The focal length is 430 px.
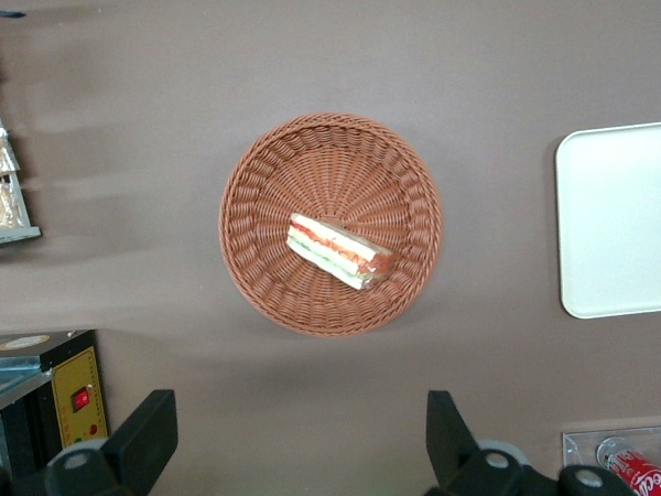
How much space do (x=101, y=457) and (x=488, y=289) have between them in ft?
1.912

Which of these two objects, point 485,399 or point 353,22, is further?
point 485,399

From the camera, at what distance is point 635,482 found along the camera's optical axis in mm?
558

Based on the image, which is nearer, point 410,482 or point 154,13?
point 154,13

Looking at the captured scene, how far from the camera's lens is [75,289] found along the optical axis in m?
0.636

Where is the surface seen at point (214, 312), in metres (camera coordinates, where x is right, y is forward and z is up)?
(-0.172, 0.632, -0.096)

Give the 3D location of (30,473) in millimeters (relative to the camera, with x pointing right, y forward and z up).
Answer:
(-367, 518, -275)

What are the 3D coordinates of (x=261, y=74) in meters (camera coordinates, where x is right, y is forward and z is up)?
(-0.095, 0.596, 0.239)

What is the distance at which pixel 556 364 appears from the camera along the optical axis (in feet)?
2.036

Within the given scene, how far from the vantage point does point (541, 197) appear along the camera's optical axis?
1.963ft

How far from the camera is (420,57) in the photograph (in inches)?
23.07

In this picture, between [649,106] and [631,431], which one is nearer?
[649,106]

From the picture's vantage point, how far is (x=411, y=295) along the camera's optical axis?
0.562m

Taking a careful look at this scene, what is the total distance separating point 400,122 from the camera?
59.6cm

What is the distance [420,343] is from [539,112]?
1.194ft

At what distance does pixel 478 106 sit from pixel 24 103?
634mm

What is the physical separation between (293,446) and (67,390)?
1.072 ft

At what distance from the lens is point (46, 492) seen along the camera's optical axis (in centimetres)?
9.5

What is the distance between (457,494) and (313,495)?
2.178ft

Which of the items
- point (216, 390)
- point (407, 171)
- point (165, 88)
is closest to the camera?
point (407, 171)

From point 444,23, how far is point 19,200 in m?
0.635

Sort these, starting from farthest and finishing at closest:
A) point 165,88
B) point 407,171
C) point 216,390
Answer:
point 216,390 → point 165,88 → point 407,171

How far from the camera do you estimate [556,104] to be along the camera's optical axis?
0.585 meters
